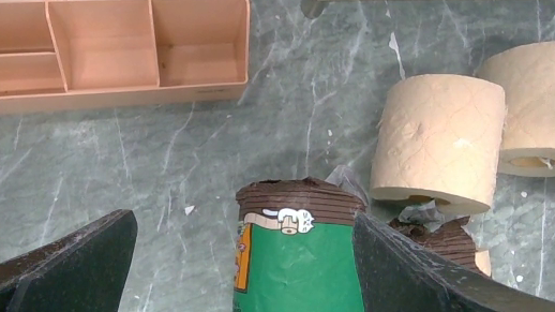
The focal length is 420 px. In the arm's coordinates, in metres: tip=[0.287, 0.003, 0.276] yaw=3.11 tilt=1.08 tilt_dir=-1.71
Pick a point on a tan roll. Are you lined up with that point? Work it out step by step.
Tan roll: pixel (552, 79)
Spot straight below the gripper: (214, 243)
Gap right in the image ≈ 0.303 m
Gap up in the image ≈ 0.148 m
Image right, in the arm's axes = (cos(yaw), sin(yaw)) = (cos(3.11), sin(3.11)) = (-1.000, 0.032)
Image up, in the arm's axes = (-sin(yaw), cos(yaw)) = (-0.032, -1.000)
Move = gap right * image right + gap up * image up = 0.303 * (-1.000, 0.032) + 0.148 * (-0.032, -1.000) = (-0.308, -0.138) m
New position = tip + move = (0.287, 0.003) + (-0.308, -0.138) = (-0.021, -0.135) m
Length of the move = sqrt((-0.308)^2 + (-0.138)^2) = 0.338 m
Lined up (within 0.02 m)? 0.338 >= 0.02, so no
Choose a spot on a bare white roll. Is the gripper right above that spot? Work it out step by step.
Bare white roll: pixel (443, 120)
Spot straight below the gripper: (214, 243)
Gap right in the image ≈ 0.187 m
Gap up in the image ≈ 0.102 m
Image right, in the arm's axes = (cos(yaw), sin(yaw)) = (cos(3.11), sin(3.11)) = (-1.000, 0.032)
Image up, in the arm's axes = (-sin(yaw), cos(yaw)) = (-0.032, -1.000)
Move = gap right * image right + gap up * image up = 0.187 * (-1.000, 0.032) + 0.102 * (-0.032, -1.000) = (-0.190, -0.096) m
New position = tip + move = (0.287, 0.003) + (-0.190, -0.096) = (0.097, -0.093) m
Length of the move = sqrt((-0.190)^2 + (-0.096)^2) = 0.213 m
Lined up (within 0.02 m)? 0.213 >= 0.02, so no
